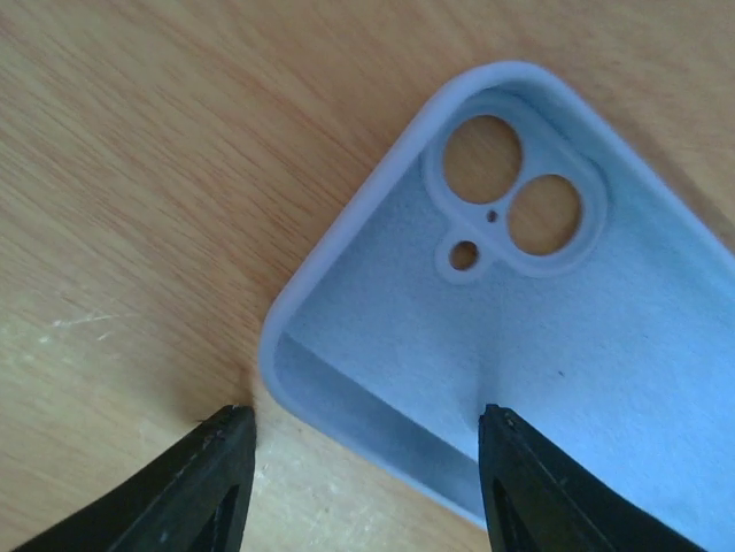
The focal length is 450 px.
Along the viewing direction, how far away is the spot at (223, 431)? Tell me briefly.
Roughly 8.2 cm.
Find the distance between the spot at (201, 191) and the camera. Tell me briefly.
Depth: 8.3 cm.
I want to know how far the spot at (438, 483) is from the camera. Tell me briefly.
Roughly 10.8 cm.
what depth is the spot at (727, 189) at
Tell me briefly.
That's 9.6 cm.
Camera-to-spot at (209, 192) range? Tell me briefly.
Depth: 8.3 cm.
